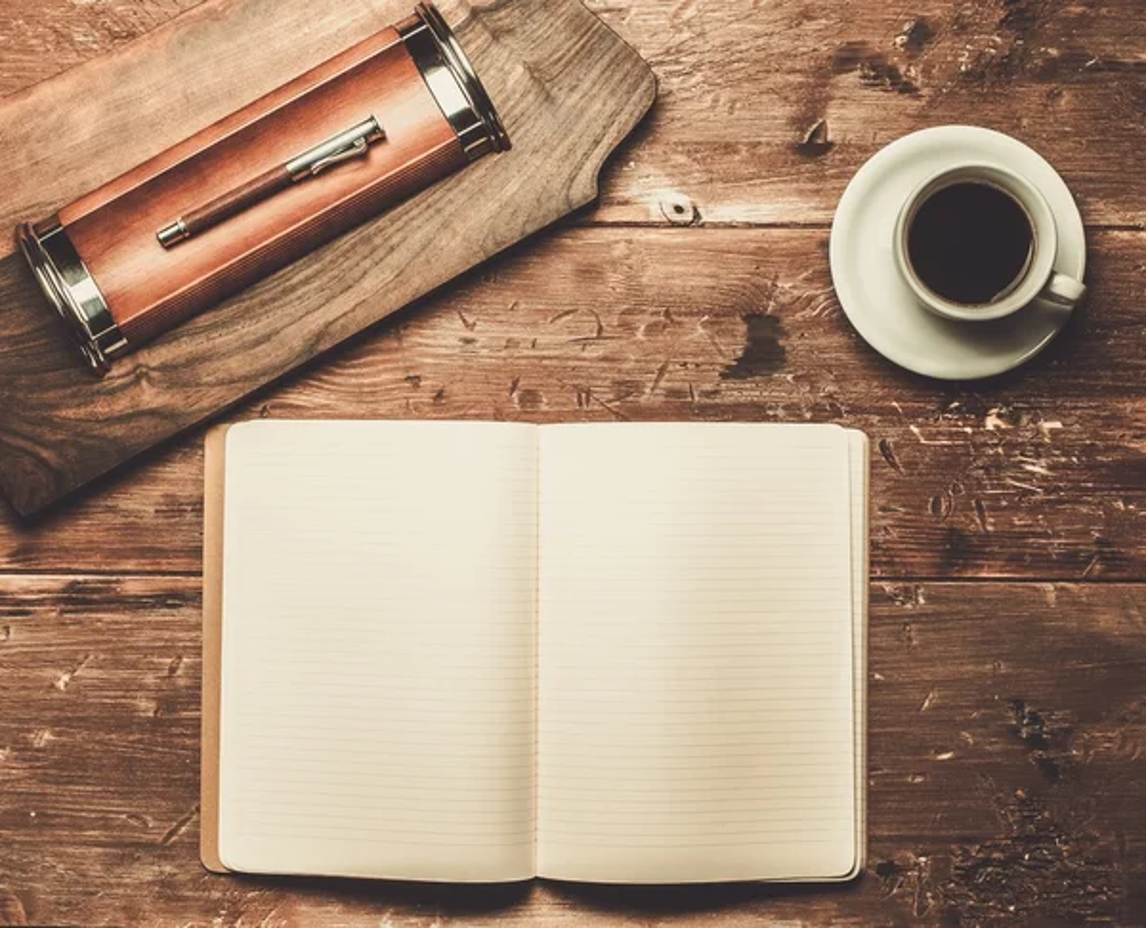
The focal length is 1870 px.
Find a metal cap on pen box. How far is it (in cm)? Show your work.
Position in the image: (71, 291)
Endpoints: (29, 224), (109, 365)
Apparent size = sqrt((109 - 29)**2 + (365 - 224)**2) = 162 px
True size ~ 7.8 cm
Distance = focal length * true size / apparent size = 1870 * 7.8 / 162 = 90.0 cm
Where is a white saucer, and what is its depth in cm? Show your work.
Position in the image: (894, 296)
Endpoints: (923, 130), (957, 379)
Apparent size = sqrt((957 - 923)**2 + (379 - 130)**2) = 251 px
True size ~ 12.3 cm
Distance = focal length * true size / apparent size = 1870 * 12.3 / 251 = 91.6 cm
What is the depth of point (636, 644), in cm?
90.3
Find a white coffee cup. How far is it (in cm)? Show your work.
Position in the image: (1030, 274)
Endpoints: (908, 199), (1082, 298)
Apparent size = sqrt((1082 - 908)**2 + (298 - 199)**2) = 200 px
True size ~ 9.4 cm
Distance = focal length * true size / apparent size = 1870 * 9.4 / 200 = 87.9 cm
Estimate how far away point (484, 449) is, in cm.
90.3
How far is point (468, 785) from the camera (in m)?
0.902
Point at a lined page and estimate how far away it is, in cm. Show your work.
Position in the image: (381, 648)
Endpoints: (377, 873), (381, 422)
Apparent size = sqrt((381 - 377)**2 + (873 - 422)**2) = 451 px
True size ~ 21.9 cm
Distance = focal length * true size / apparent size = 1870 * 21.9 / 451 = 90.8 cm
